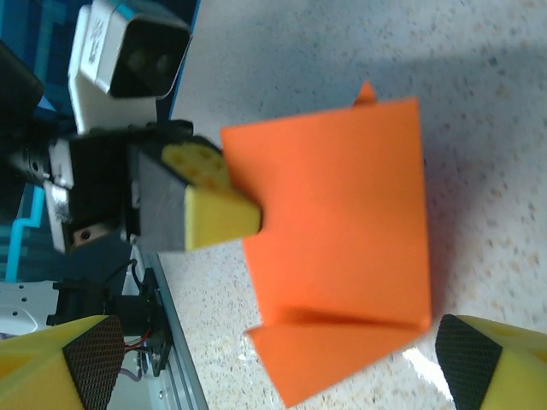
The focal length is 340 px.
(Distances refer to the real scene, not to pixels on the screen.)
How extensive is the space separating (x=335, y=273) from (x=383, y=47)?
145 millimetres

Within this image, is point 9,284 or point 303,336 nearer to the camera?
point 303,336

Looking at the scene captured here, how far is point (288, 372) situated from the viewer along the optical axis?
0.19 metres

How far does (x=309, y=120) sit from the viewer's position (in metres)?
0.14

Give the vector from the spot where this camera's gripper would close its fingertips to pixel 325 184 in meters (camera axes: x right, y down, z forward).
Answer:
(0.020, -0.045, 0.052)

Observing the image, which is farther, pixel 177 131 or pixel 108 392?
pixel 177 131

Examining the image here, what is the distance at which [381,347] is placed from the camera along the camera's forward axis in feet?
0.52

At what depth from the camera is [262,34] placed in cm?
36.3

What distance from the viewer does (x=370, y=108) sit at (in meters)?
0.12

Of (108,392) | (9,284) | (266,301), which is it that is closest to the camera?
(108,392)

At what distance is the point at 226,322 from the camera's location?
0.33 meters

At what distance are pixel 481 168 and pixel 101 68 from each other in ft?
0.58

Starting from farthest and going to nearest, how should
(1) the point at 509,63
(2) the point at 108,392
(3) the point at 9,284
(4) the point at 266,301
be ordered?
(3) the point at 9,284 → (4) the point at 266,301 → (1) the point at 509,63 → (2) the point at 108,392

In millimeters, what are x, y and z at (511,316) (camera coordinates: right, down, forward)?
(91, 42, 128)

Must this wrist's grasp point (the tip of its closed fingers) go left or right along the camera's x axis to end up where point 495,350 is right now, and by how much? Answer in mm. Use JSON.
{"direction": "right", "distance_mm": 45}

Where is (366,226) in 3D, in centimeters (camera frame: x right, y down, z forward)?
(3.9, 0.8, 14.2)

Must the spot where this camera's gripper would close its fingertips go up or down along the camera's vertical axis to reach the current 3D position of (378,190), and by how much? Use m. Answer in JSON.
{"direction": "up", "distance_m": 0.042}

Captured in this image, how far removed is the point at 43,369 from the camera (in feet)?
0.21

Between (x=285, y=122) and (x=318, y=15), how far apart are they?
17.9cm

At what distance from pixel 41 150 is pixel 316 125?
17.5cm

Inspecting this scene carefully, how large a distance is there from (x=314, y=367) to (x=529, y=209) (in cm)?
12.6

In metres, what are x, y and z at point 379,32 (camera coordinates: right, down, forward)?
(0.066, -0.112, 0.211)

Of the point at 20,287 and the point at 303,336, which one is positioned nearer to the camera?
the point at 303,336

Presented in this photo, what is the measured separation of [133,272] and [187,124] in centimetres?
46.4

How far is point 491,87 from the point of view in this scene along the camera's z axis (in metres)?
0.15

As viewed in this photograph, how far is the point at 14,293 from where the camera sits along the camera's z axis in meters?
0.41

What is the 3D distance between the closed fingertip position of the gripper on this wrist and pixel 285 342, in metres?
0.09
